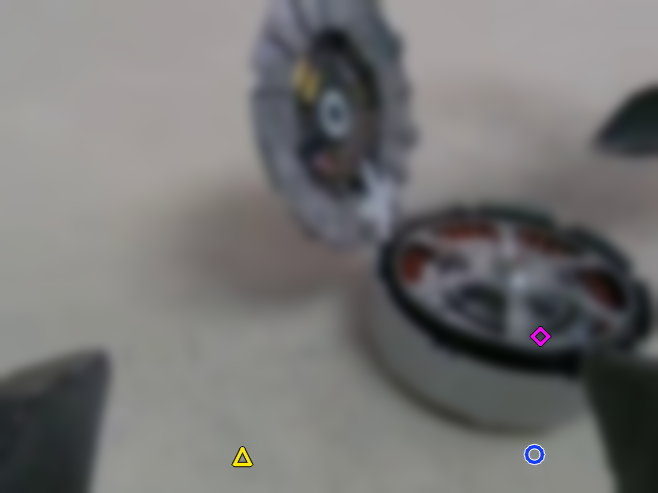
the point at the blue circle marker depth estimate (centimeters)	18.5
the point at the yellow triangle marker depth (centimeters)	17.5
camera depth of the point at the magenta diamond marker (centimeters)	18.7
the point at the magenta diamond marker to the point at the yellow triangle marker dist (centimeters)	8.4
